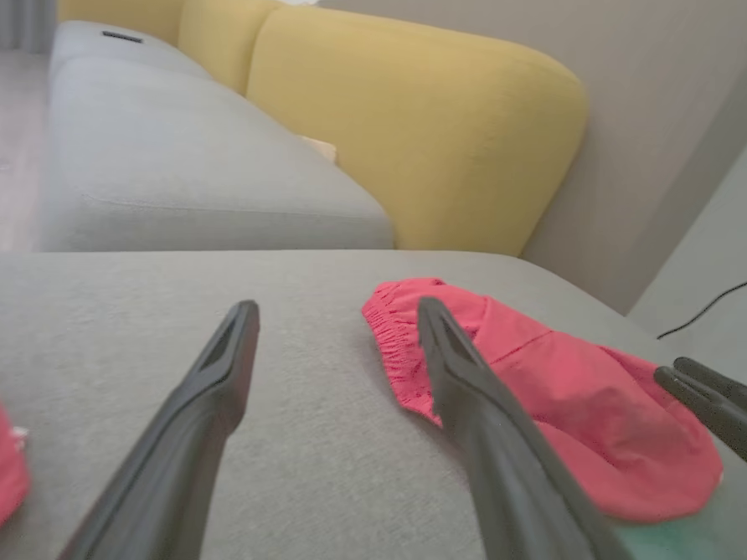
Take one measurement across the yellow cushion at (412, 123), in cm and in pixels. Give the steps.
Real size ≈ 41.4 cm
Edge pixels: (393, 224), (431, 27)
Apparent size = √((431 - 393)² + (224 - 27)²) = 201 px
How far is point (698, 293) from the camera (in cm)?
88.6
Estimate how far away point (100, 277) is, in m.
0.312
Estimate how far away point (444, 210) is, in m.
0.765
